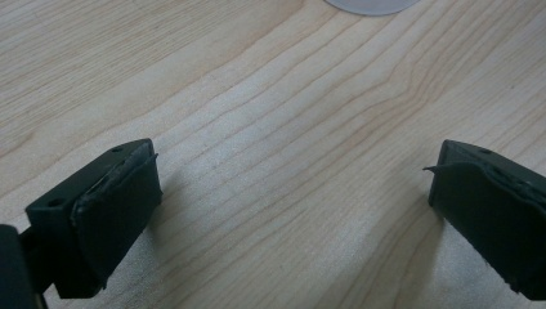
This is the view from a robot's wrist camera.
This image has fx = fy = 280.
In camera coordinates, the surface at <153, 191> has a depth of 8.4 centimeters.
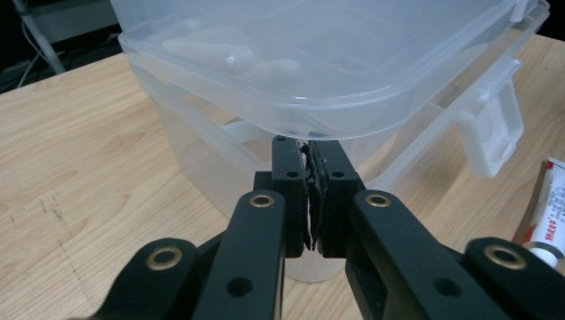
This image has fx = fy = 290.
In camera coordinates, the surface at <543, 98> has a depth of 33.2 centimeters.
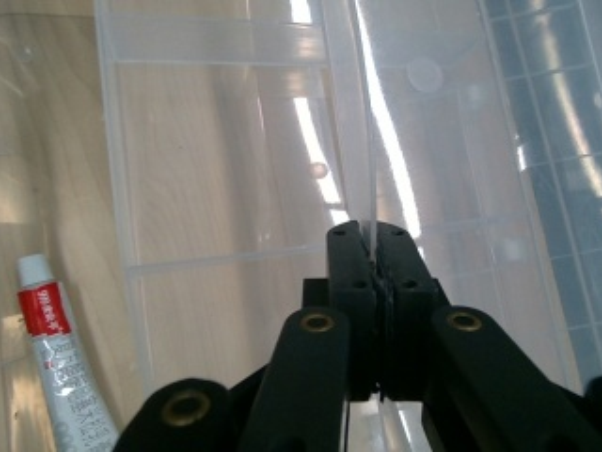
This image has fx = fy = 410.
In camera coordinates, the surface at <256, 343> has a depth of 27.7 centimeters.
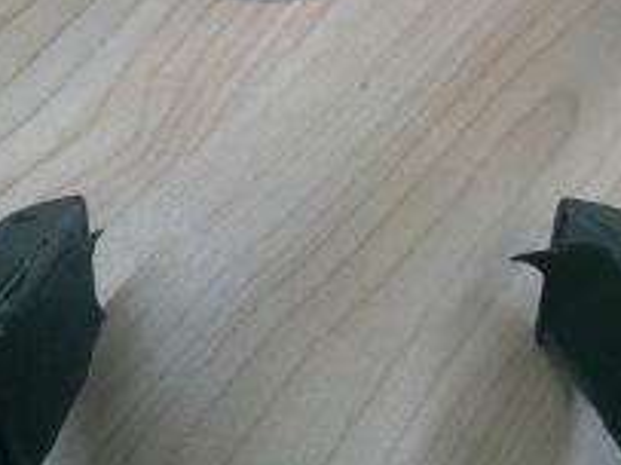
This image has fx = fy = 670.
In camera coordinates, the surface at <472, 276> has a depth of 11.0 centimeters.
